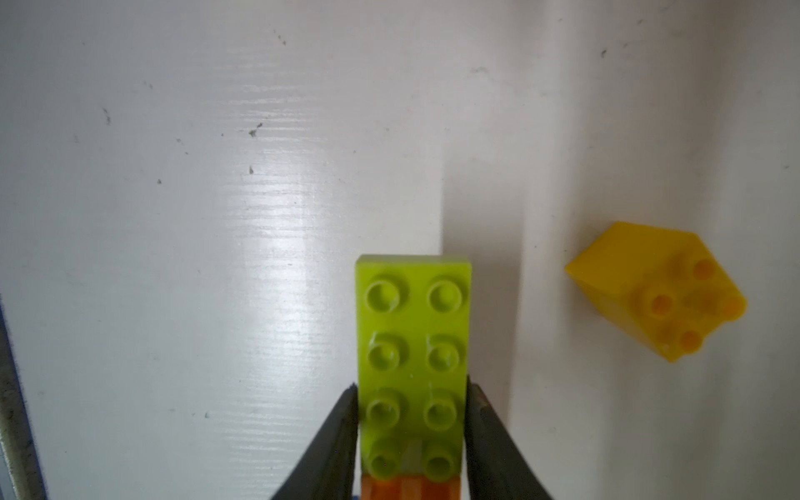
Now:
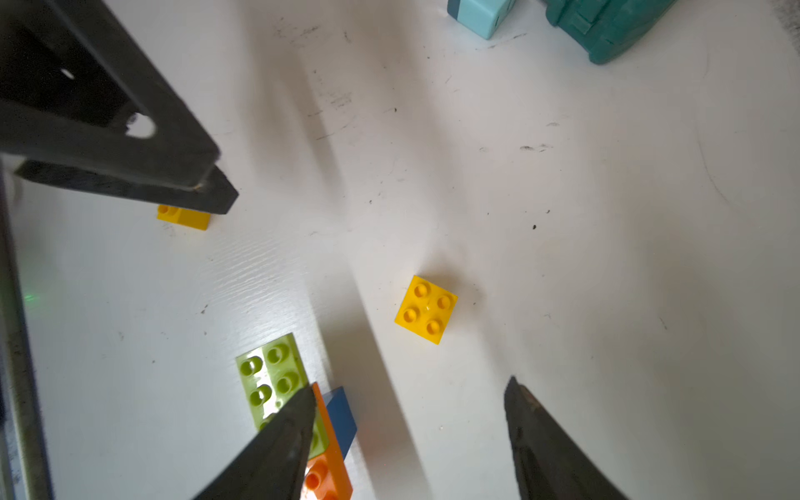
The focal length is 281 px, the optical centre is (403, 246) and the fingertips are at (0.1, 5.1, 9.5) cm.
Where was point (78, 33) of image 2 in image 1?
out of view
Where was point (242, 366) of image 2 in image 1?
[371, 289]
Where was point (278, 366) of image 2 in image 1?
[444, 322]
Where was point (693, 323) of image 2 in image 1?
out of view
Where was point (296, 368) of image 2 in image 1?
[464, 339]
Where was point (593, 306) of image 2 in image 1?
out of view
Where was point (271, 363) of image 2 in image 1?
[432, 310]
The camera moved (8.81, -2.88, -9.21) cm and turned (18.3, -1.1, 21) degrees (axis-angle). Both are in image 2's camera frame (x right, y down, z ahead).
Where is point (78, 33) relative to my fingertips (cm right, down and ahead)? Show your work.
Same point in image 1: out of view, so can't triangulate
Estimated depth ≈ 8.0 cm
Right of the camera ≈ -9.3 cm
Down from the camera ≈ -5.7 cm
From the fingertips = (right, down, depth) - fingertips = (-9.3, -5.7, 8.0) - (0.1, 5.1, 9.5) = (-9.4, -10.8, -1.5) cm
Would the fingertips close on that exact spot? no
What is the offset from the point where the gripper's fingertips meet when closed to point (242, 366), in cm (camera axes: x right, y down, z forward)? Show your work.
Same point in image 1: (371, 289)
Lens distortion: small
Without the rotation = (371, 289) rotated by (-18.3, 1.1, -21) degrees = (410, 396)
Shift in x = 410 - 242 = 168 px
Pixels from centre = 410 - 403 = 7 px
Depth = (focal length * move right - pixels from centre * move ahead) / shift = (281 * 8.81 - 7 * (-9.21)) / 168 = (2475.61 - (-64.47)) / 168 = 2540.08 / 168 = 15.1 cm
Right of the camera ≈ -8.7 cm
Down from the camera ≈ 6.0 cm
From the fingertips = (right, down, depth) - fingertips = (-8.7, 6.0, 15.1) - (0.1, 5.1, 9.5) = (-8.8, 0.9, 5.6) cm
Would the fingertips close on that exact spot? no
